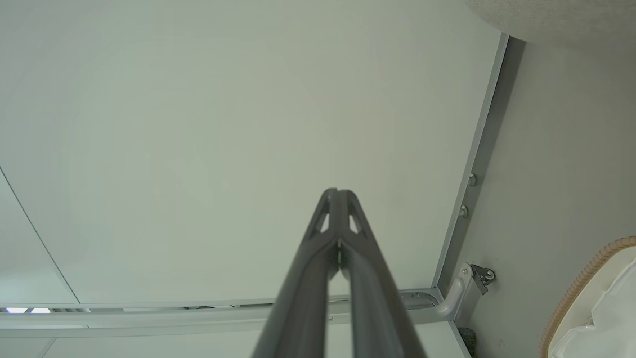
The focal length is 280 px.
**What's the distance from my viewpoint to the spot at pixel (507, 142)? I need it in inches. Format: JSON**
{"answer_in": 25.7}

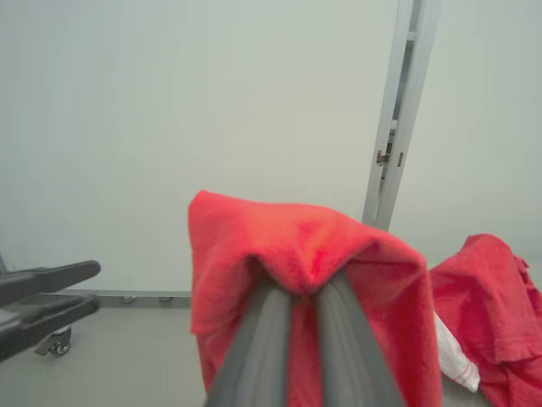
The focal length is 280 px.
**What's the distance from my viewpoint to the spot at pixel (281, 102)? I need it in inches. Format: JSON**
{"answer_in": 23.5}

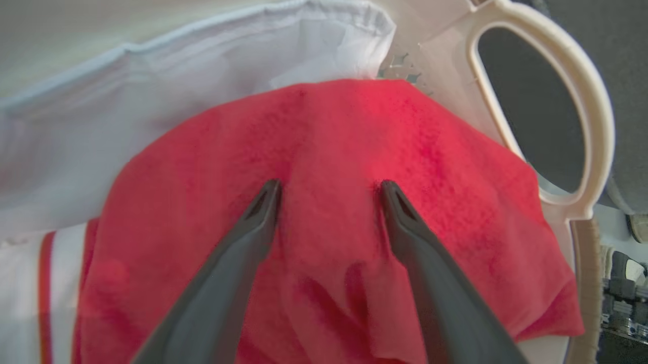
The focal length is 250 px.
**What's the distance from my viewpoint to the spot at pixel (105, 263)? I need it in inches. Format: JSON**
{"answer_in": 3.6}

